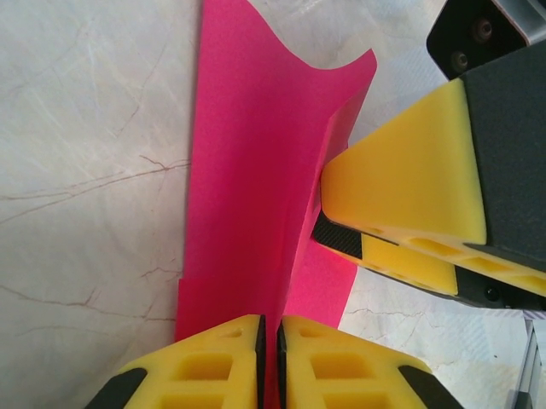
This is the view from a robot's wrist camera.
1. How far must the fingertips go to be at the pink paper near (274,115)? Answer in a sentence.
From the fingertips, the distance to the pink paper near (274,115) comes to 8.0cm.
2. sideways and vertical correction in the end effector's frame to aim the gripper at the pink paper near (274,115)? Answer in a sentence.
In the gripper's own frame, pointing the fingers straight at the pink paper near (274,115) calls for a shift of 0.2cm right and 4.7cm up.
